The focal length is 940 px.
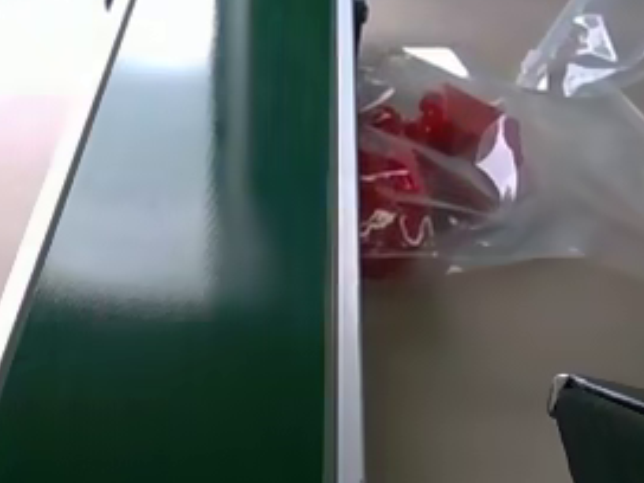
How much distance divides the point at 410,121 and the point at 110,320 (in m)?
0.181

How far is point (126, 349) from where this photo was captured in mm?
207

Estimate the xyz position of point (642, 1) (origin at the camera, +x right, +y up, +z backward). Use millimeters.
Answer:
(139, 104, -456)

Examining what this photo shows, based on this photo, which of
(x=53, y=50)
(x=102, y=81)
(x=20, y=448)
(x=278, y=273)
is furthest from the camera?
(x=53, y=50)

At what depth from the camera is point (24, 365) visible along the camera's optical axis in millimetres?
198

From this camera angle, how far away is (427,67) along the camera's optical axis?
398 millimetres

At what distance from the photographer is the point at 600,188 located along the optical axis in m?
0.407

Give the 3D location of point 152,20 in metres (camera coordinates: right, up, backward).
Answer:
(-0.061, 0.079, -0.341)

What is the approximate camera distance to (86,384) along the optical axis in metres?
0.196

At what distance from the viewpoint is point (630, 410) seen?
0.094 m

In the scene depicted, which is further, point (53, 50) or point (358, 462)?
point (53, 50)

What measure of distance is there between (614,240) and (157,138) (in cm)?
19.2

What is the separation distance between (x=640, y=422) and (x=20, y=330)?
0.152 m

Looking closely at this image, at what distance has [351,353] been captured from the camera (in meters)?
0.216

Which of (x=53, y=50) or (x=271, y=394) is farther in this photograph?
(x=53, y=50)

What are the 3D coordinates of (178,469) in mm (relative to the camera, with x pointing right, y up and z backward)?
(-28, -46, -181)

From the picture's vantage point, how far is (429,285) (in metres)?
0.351

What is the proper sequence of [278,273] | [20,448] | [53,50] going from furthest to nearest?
[53,50]
[278,273]
[20,448]

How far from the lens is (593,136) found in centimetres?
44.4

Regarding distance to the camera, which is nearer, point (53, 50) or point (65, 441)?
point (65, 441)

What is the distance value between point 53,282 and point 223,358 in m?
0.048

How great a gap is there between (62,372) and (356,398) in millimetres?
64

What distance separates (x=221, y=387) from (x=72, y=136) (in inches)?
4.41
